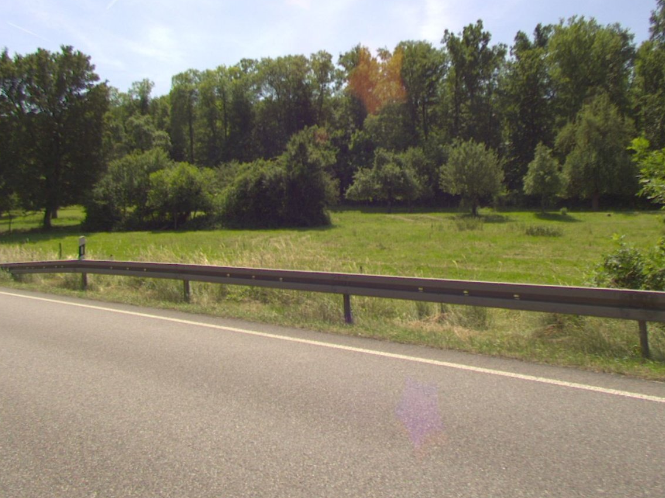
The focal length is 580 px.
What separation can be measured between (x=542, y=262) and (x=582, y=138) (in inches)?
1917

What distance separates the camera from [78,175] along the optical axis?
2319 inches

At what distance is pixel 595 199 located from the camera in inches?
2713

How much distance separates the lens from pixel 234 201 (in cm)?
5182

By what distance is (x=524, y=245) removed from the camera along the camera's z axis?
32588 mm

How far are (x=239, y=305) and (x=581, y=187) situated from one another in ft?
218

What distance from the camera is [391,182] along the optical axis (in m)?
67.5

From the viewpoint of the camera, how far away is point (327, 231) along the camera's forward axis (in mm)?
48012

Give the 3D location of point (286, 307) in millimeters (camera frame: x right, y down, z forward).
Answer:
(-871, 1070, 11155)

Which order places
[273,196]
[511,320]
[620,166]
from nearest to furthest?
[511,320] → [273,196] → [620,166]

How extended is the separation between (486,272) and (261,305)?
15154 millimetres

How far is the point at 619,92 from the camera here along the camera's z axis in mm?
77136

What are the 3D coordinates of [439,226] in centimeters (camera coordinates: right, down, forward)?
(944, -198, 5151)

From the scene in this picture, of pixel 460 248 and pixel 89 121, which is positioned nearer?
pixel 460 248

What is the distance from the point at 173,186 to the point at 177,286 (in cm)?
4328

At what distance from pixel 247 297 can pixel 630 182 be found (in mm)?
65064

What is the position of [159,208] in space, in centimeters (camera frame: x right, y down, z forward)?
(-1633, -371, 5498)

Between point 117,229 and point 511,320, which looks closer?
point 511,320

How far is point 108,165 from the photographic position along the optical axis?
59542mm

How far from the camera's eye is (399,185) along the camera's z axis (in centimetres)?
7107

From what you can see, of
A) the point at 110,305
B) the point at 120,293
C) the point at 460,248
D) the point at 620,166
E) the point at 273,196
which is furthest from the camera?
the point at 620,166

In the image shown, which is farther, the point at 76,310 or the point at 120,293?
the point at 120,293

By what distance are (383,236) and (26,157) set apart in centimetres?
3496
